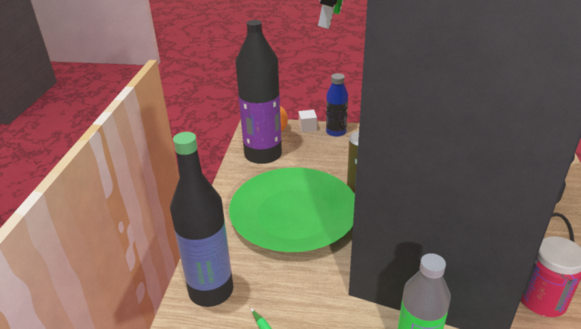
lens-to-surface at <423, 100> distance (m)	0.58
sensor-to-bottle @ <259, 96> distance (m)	1.04
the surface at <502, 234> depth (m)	0.64
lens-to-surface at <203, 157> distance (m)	2.31
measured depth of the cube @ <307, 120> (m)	1.22
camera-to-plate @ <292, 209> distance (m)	1.00
